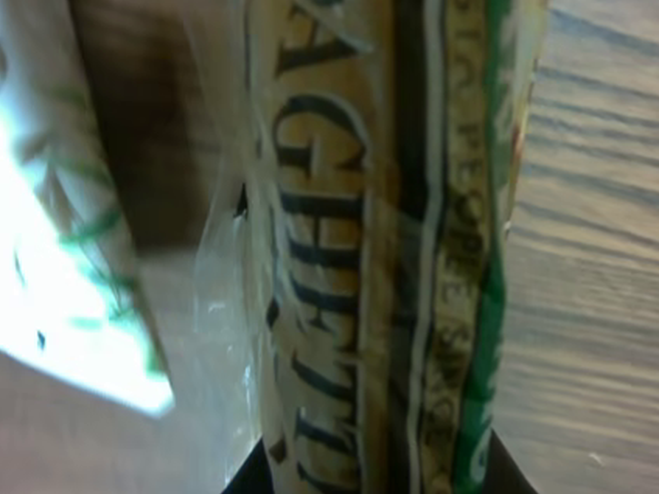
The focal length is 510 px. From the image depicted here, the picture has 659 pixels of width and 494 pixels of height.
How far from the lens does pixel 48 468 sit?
162 mm

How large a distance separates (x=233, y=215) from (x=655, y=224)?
10.2 centimetres

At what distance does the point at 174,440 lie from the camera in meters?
0.15

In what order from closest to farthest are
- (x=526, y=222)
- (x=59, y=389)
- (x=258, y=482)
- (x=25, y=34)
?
(x=258, y=482) < (x=25, y=34) < (x=526, y=222) < (x=59, y=389)

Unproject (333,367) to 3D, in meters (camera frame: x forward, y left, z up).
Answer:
(0.061, -0.001, -0.014)

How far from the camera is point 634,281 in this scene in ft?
0.39

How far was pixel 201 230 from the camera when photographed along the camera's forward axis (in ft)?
0.42

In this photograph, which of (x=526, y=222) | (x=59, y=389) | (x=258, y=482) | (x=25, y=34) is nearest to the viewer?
(x=258, y=482)

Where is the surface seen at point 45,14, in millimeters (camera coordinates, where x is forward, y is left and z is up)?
(93, 50, 41)

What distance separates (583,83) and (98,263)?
110 mm

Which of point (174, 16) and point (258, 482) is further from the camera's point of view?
point (174, 16)

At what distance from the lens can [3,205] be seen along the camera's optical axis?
10.1cm

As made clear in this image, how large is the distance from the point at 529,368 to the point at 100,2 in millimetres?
135

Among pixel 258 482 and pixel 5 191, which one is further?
pixel 5 191

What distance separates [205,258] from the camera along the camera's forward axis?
0.428 ft

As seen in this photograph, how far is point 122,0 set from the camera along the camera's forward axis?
110 mm

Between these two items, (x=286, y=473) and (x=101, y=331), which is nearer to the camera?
(x=286, y=473)

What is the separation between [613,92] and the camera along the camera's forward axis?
105mm

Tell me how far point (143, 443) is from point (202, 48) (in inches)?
4.46

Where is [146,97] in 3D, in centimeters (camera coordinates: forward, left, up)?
(11.7, 4.1, 3.4)

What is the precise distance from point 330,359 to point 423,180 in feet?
0.08

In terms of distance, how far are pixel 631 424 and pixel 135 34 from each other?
0.16 metres

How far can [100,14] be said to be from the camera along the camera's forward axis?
0.365 ft
